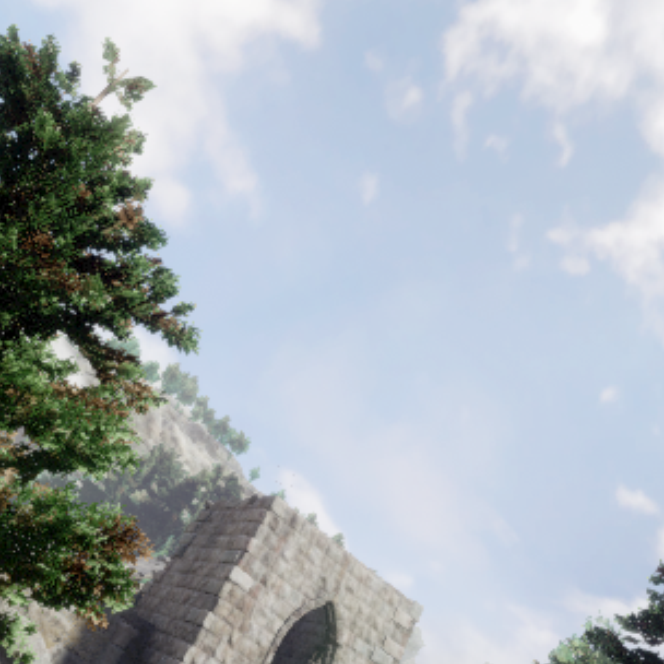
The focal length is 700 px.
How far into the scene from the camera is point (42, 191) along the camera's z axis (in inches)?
212

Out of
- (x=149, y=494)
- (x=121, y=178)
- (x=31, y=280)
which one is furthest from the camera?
(x=149, y=494)

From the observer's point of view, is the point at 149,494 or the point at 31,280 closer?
the point at 31,280

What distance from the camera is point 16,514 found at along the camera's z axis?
17.3 ft

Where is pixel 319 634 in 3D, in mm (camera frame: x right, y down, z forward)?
(-412, 9957, 22849)

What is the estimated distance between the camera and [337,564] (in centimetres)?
1945

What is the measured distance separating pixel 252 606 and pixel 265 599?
0.40 meters

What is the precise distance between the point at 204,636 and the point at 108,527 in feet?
43.3

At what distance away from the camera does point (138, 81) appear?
8.00m

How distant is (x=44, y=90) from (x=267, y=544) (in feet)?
47.1

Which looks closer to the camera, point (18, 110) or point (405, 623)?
point (18, 110)

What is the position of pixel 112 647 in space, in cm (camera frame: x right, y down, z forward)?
(-569, 817, 1794)

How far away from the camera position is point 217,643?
56.0 ft

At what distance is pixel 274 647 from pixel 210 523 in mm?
4485

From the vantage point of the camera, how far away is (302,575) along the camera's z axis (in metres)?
18.8

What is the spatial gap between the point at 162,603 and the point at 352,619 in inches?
211

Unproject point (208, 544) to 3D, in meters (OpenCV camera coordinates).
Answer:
(-3.56, 6.13, 19.98)

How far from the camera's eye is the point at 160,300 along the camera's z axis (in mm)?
6910

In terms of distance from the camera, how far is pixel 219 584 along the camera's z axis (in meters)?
17.6

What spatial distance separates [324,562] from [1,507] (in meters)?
15.1

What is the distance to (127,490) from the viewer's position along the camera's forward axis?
5548cm

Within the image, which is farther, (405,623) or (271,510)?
(405,623)

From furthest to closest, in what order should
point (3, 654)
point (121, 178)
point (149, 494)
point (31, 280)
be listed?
1. point (149, 494)
2. point (3, 654)
3. point (121, 178)
4. point (31, 280)
